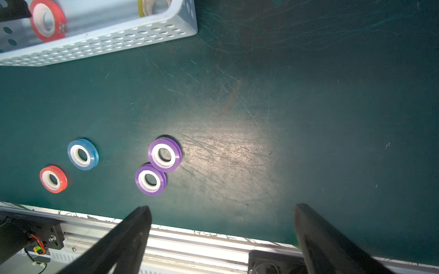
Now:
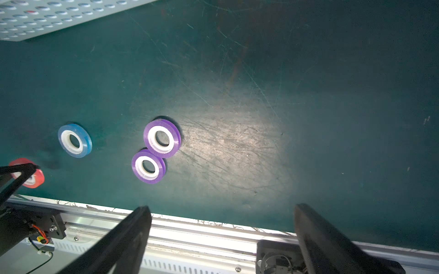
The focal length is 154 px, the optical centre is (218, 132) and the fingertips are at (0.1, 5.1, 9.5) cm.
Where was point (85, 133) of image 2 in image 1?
[93, 147]
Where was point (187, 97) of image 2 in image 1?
[188, 119]
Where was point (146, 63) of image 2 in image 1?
[154, 90]
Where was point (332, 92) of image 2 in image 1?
[311, 120]
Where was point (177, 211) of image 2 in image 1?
[175, 222]
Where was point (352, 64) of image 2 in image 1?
[326, 98]
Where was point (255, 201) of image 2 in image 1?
[247, 213]
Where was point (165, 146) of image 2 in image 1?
[167, 161]
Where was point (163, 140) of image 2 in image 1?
[165, 156]
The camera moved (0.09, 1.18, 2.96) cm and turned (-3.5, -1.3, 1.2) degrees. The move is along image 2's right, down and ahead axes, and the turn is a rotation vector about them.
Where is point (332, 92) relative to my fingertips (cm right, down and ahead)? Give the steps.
In image 1: (311, 120)
Lens distortion: small
Corrected for the turn = (311, 120) rotated by (3.5, 1.3, -1.2) degrees = (316, 108)
Parallax in x = 316 − 332 = -16 px
Pixels from centre = 316 − 218 = 98 px
Depth = (focal length × move right − pixels from centre × move ahead) / parallax = (154 × 0.09 − 98 × 2.96) / (-16) = (13.86 − 290.08) / (-16) = -276.22 / (-16) = 17.3 cm
Right of the camera ≈ 12.8 cm
Down from the camera ≈ -4.1 cm
Offset = (right, down, depth) − fingertips = (12.8, -4.1, 17.3) − (0.1, 5.1, 9.5) = (12.7, -9.2, 7.8) cm
Is that point where the fingertips would close? no
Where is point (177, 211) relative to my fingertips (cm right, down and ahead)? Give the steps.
In image 1: (175, 222)
Lens distortion: small
Corrected for the turn = (175, 222) rotated by (3.5, 1.3, -1.2) degrees = (182, 210)
Parallax in x = 182 − 177 = 5 px, too small to triangulate
Depth ≈ 26.4 cm
Right of the camera ≈ -7.2 cm
Down from the camera ≈ 12.7 cm
Offset = (right, down, depth) − fingertips = (-7.2, 12.7, 26.4) − (0.1, 5.1, 9.5) = (-7.3, 7.6, 16.9) cm
Is that point where the fingertips would close? no
